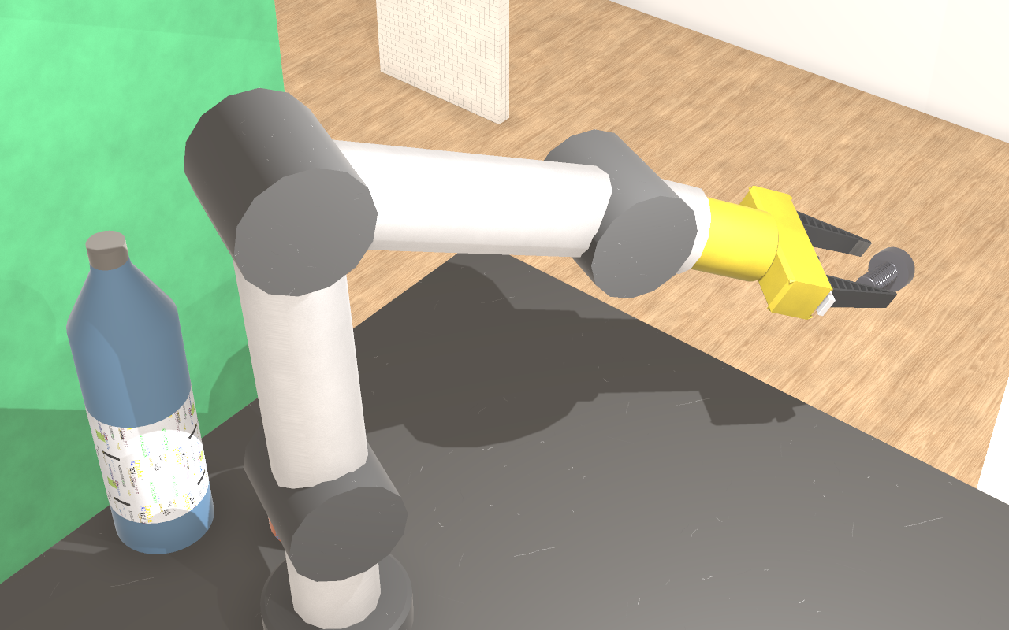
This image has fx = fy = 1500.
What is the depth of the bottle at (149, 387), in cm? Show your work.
Actual size ≈ 8.6 cm
Edge pixels: (84, 404), (189, 378)
Apparent size = √((189 - 84)² + (404 - 378)²) = 108 px
Distance from the camera = focal length × actual size / apparent size = 1500 × 8.6 / 108 = 119.4 cm
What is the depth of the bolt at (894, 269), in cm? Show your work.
Actual size ≈ 4.0 cm
Edge pixels: (870, 263), (914, 274)
Apparent size = √((914 - 870)² + (274 - 263)²) = 45 px
Distance from the camera = focal length × actual size / apparent size = 1500 × 4.0 / 45 = 133.3 cm
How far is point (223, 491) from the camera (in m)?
1.38
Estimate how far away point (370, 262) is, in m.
2.87
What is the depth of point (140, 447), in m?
1.24
